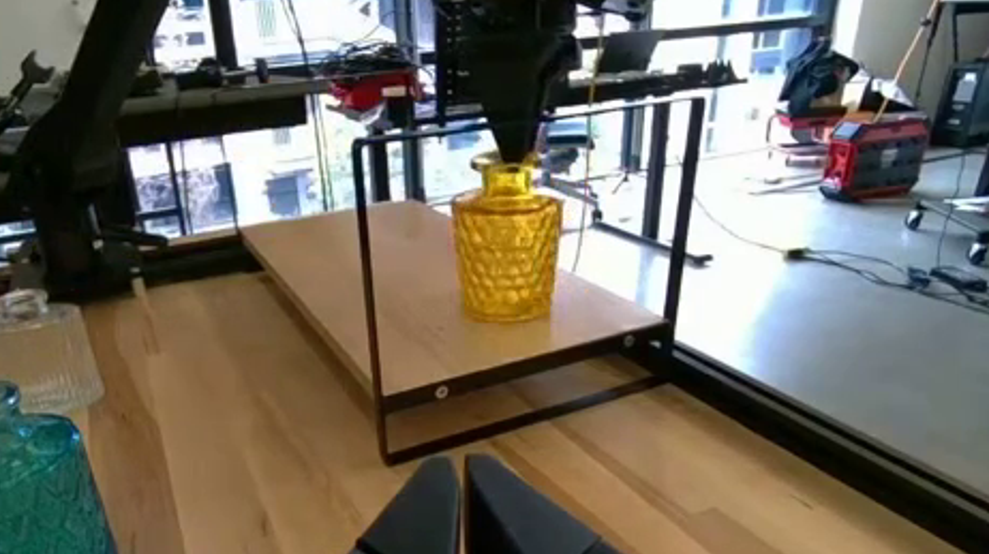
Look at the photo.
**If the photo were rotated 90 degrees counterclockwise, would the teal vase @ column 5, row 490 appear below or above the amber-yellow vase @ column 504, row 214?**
Below

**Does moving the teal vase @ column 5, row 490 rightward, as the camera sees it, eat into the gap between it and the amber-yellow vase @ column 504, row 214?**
Yes

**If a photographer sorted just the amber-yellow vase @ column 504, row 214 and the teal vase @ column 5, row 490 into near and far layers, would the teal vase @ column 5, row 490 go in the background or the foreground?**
The foreground

